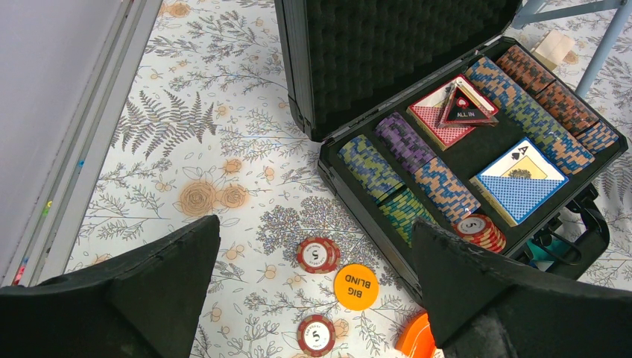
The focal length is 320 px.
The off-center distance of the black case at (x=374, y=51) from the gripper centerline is 61 millimeters right.
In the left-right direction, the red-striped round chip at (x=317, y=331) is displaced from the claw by 2 millimeters right.
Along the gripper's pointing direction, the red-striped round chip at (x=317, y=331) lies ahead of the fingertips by 12 millimeters.
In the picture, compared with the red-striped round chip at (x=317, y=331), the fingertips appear higher.
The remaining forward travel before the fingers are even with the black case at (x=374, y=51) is 237 millimeters.
